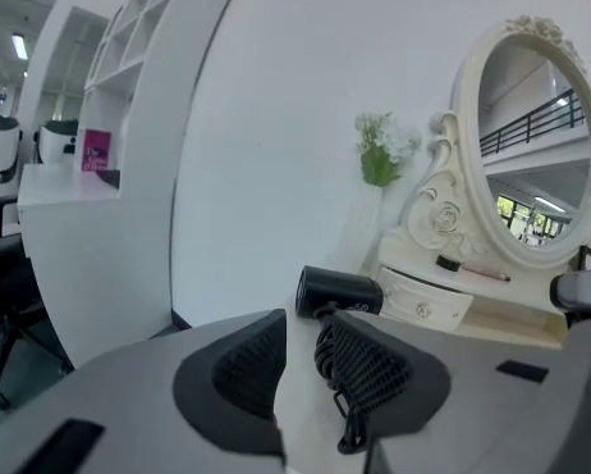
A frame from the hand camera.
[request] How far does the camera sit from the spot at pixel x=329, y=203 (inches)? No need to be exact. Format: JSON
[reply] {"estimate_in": 20}
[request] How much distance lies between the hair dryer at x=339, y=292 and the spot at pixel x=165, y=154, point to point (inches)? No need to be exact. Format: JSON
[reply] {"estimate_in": 33}
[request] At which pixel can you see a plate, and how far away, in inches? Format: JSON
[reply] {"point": null, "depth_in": null}
